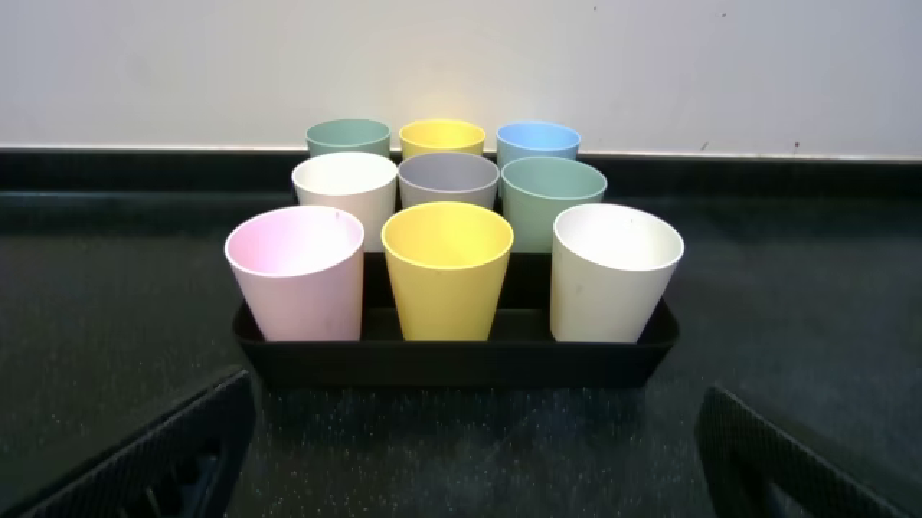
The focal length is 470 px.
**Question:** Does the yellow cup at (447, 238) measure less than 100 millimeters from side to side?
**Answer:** yes

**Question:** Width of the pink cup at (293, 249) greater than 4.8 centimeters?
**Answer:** yes

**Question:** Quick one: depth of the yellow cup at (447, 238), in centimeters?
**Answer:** Its depth is about 31.4 centimeters.

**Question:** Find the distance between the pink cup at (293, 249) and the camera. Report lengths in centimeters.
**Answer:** The depth is 29.7 centimeters.

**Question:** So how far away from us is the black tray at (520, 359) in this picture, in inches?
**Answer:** The camera is 11.1 inches from the black tray at (520, 359).

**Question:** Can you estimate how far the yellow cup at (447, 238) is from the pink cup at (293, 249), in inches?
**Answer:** Approximately 3.9 inches.

